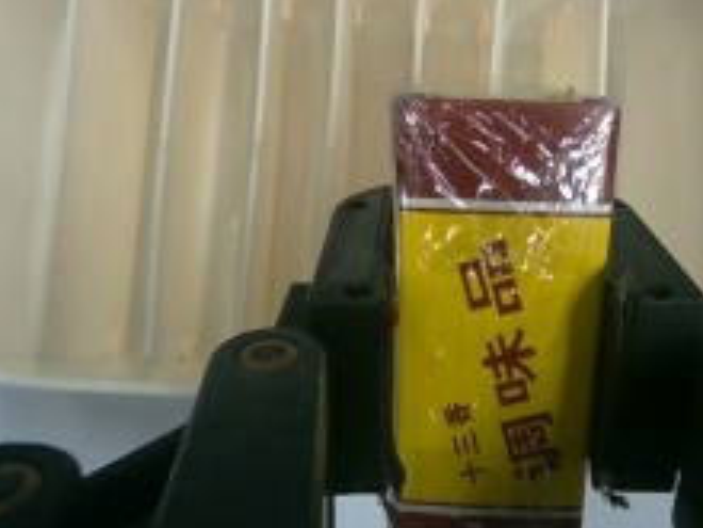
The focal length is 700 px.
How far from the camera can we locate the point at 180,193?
21.9cm

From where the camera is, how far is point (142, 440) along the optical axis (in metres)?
0.265

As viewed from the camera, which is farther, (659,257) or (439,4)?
(439,4)

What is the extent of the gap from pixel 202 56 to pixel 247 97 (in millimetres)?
23

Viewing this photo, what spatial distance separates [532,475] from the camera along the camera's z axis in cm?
8.9

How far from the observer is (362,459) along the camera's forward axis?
84 mm

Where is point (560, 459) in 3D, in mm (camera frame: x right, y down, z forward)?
(27, 25, 88)

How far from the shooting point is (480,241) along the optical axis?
0.083 meters

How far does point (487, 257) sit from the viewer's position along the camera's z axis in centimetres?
8.4

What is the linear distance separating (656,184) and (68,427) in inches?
9.02

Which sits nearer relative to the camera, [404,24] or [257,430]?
[257,430]

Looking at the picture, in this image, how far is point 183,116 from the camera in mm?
219

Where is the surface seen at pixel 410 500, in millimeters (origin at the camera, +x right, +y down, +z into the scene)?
(8, 31, 91)

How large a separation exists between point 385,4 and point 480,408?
18.4 cm

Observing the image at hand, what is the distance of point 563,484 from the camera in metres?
0.089

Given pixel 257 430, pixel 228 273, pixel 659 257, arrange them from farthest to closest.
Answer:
pixel 228 273 → pixel 659 257 → pixel 257 430

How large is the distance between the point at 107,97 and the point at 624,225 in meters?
0.176

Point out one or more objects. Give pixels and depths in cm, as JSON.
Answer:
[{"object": "yellow-and-maroon seasoning box", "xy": [503, 334], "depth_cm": 8.5}]
